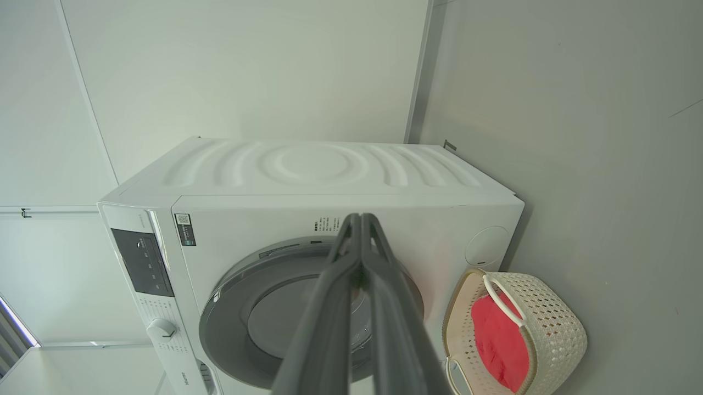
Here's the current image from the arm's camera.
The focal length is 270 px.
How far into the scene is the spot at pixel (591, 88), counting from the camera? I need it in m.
0.346m
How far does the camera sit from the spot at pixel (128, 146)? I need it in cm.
80.4cm
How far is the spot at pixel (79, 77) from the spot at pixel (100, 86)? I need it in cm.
5.5cm
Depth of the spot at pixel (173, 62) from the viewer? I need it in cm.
72.0cm
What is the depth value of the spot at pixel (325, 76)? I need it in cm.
79.2cm
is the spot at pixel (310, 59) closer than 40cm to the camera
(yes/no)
No
